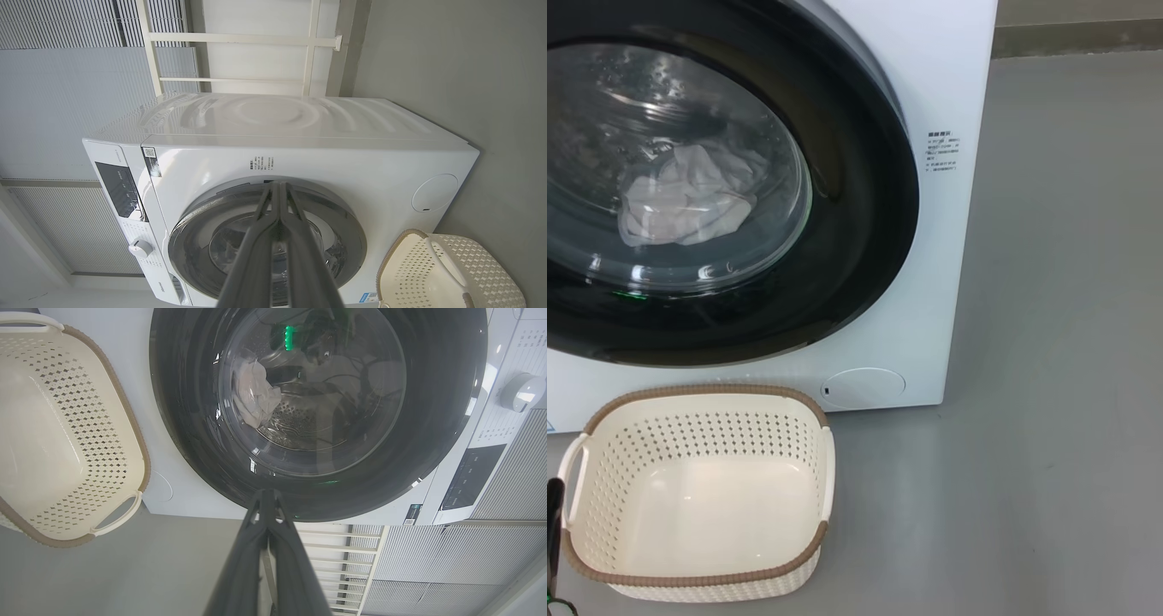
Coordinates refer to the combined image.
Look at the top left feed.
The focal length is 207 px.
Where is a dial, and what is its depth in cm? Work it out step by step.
Pixel: (140, 247)
Endpoints: (133, 241), (148, 256)
Size in pixels = √((148 − 133)² + (256 − 241)²) = 21 px
Real size ≈ 5.0 cm
Distance from the camera = focal length × real size ÷ size in pixels = 207 × 5.0 ÷ 21 = 49.3 cm
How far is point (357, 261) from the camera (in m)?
0.461
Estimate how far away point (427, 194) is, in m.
0.420
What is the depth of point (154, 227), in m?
0.457
